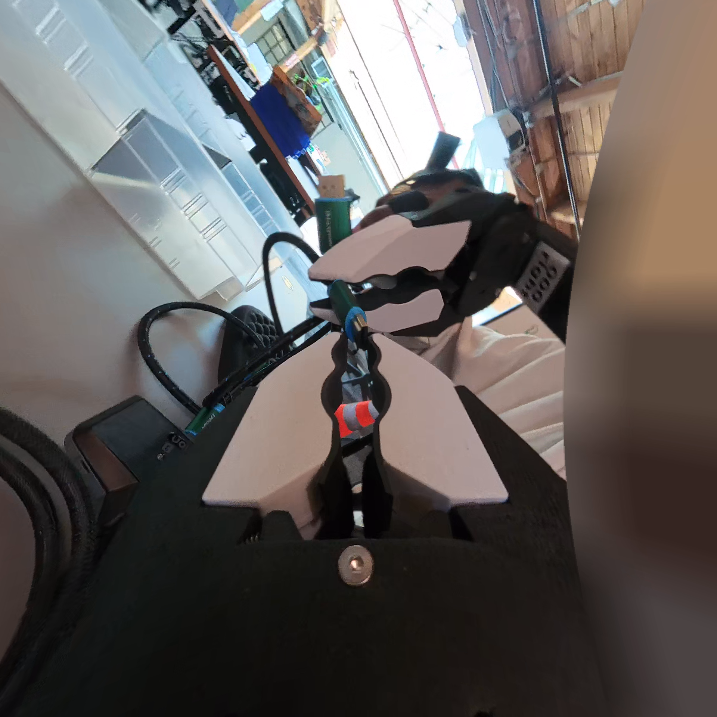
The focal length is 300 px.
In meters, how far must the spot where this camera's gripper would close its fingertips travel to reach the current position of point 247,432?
0.08

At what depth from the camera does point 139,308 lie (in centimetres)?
23.9

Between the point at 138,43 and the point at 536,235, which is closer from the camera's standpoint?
the point at 536,235

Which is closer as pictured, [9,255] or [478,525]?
[478,525]

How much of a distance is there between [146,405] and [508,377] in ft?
1.09

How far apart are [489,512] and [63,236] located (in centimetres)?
30.2

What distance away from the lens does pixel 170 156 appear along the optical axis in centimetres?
25.0

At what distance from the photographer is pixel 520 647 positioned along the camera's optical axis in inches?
1.61

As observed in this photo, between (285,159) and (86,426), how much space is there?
165.7cm

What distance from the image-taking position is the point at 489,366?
1.144 feet

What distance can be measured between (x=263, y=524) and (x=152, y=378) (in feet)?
0.66

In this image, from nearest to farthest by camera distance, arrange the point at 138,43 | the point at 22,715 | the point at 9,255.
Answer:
the point at 22,715 < the point at 9,255 < the point at 138,43

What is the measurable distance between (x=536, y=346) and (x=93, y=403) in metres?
0.40

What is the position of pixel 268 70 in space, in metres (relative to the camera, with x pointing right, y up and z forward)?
(-1.364, 4.369, 4.568)

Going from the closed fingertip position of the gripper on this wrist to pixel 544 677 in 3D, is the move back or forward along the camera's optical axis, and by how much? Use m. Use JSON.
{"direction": "back", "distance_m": 0.105}

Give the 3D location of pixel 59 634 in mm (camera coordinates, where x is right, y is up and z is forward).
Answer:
(-105, -97, 106)

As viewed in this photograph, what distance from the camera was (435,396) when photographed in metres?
0.09

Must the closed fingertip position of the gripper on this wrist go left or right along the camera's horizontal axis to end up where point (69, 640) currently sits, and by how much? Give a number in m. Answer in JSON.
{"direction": "left", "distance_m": 0.043}

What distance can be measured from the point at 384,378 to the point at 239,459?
0.05m

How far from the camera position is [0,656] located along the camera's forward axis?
0.10 metres

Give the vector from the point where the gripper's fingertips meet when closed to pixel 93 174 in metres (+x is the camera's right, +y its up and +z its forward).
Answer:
(-0.229, 0.150, 0.117)

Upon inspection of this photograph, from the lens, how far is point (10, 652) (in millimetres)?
98

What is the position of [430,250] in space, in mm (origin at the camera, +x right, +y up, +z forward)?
(39, 59, 163)

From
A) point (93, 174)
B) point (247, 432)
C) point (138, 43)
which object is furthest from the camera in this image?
point (138, 43)

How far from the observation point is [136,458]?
15.4cm

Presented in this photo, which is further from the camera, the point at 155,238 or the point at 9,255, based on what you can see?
the point at 155,238

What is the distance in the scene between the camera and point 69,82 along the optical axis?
0.758ft
